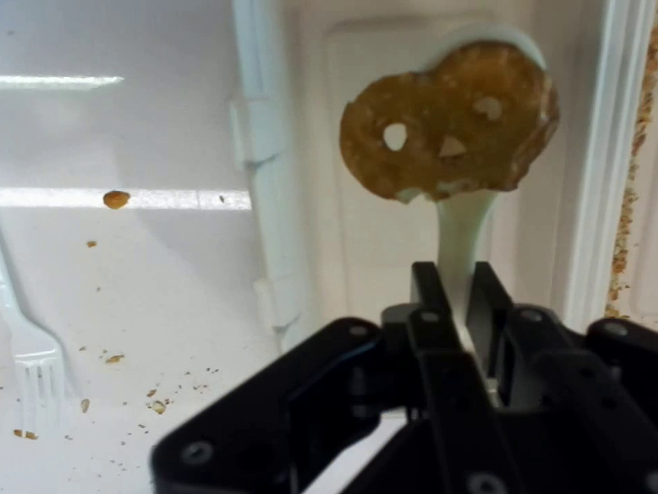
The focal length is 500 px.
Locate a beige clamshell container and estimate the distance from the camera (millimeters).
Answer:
(382, 260), 265 millimeters

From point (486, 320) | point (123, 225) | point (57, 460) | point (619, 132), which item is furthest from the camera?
point (57, 460)

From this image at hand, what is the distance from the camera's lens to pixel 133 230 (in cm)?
26.3

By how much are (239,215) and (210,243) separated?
0.022 meters

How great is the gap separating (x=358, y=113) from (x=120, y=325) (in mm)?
208

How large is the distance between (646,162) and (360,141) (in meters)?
0.180

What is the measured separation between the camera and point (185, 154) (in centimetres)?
24.6

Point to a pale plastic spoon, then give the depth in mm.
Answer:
[461,223], 156 mm

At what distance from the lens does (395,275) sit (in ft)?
0.879

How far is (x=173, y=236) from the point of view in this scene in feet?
0.865

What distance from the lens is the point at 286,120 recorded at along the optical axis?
0.765 ft

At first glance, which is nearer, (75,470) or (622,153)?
(622,153)

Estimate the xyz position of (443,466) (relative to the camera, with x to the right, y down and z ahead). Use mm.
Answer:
(16, 31, 71)

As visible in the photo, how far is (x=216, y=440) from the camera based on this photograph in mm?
87

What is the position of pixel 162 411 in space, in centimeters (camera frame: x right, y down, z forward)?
(-10.1, 10.0, 31.3)

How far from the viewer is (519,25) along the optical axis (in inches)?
8.49

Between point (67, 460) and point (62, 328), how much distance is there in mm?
102

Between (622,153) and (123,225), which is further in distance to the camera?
(123,225)

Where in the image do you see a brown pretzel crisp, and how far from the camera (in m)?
(422,112), 0.136 m

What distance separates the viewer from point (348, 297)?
27.5 cm
